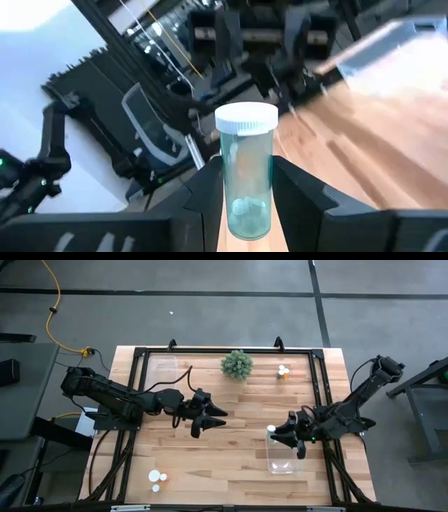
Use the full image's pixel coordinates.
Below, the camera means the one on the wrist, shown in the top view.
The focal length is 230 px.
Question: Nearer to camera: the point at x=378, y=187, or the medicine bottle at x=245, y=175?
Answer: the medicine bottle at x=245, y=175

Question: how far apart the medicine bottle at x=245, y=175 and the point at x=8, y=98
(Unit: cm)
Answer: 329.5cm

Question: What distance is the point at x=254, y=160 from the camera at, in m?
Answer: 0.094m

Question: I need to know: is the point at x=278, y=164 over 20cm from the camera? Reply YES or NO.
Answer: NO

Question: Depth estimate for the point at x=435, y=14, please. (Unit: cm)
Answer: 226.4cm

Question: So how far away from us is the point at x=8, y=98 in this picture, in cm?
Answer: 238.5cm

